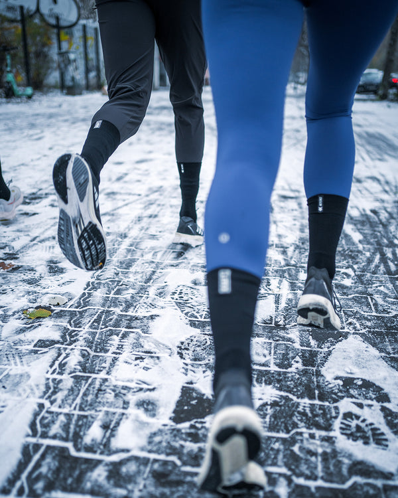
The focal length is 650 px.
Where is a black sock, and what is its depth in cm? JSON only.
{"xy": [232, 319], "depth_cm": 101.2}
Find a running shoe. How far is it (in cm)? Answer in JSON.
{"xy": [79, 212], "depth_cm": 139.8}
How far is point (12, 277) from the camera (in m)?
1.720
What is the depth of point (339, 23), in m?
1.207
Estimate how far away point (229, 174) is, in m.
1.070
